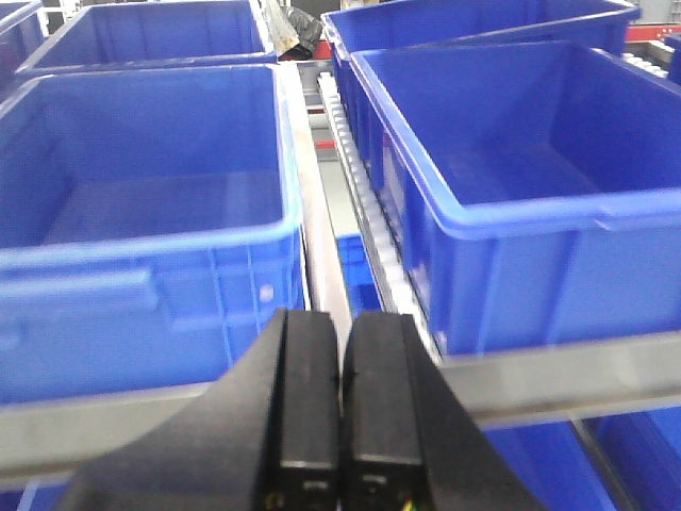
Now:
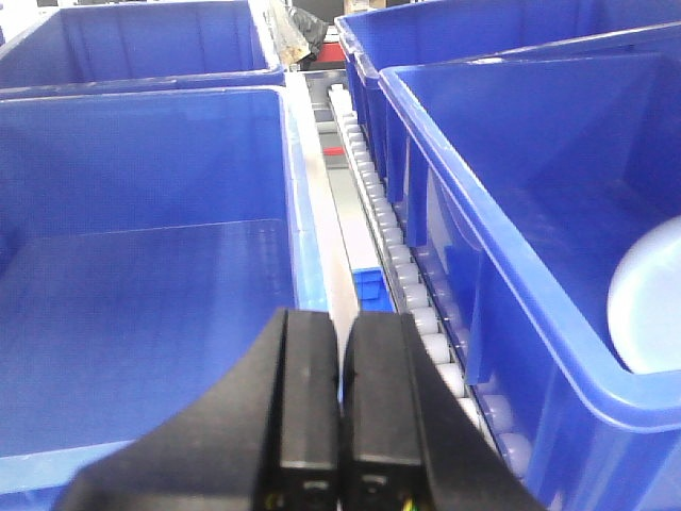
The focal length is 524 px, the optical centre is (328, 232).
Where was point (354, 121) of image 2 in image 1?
[338, 101]
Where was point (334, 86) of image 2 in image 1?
[322, 74]
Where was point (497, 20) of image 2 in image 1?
[459, 16]
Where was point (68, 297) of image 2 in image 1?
[114, 222]
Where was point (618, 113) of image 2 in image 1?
[541, 89]
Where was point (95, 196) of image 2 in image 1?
[130, 150]
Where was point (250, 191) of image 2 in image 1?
[250, 147]
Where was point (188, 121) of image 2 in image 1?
[203, 91]
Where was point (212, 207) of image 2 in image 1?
[220, 160]
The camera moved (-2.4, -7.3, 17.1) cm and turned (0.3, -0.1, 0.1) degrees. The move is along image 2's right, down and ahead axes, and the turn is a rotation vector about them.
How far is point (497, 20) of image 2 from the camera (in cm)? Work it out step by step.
Match in image 1: (459, 16)
Lens distortion: small
Without the rotation = (459, 16) rotated by (-0.3, 0.1, -0.1) degrees = (459, 19)
Disparity in x = 459 − 497 = -38 px
Pixels from centre = 459 − 328 = 131 px
Depth = (focal length × move right − pixels from centre × move ahead) ÷ disparity = (524 × (-2.4) − 131 × 17.1) ÷ (-38) = (-1257.6 − 2240.1) ÷ (-38) = -3497.7 ÷ (-38) = 92.0 cm
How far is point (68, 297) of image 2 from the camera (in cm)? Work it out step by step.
Match in image 1: (114, 222)
Lens distortion: small
Without the rotation = (114, 222) rotated by (-0.3, 0.1, -0.1) degrees = (115, 225)
Disparity in y = 225 − 297 = -72 px
Pixels from centre = 225 − 232 = -7 px
Depth = (focal length × move down − pixels from centre × move ahead) ÷ disparity = (524 × (-7.3) − (-7) × 17.1) ÷ (-72) = (-3825.2 − (-119.7)) ÷ (-72) = -3705.5 ÷ (-72) = 51.5 cm
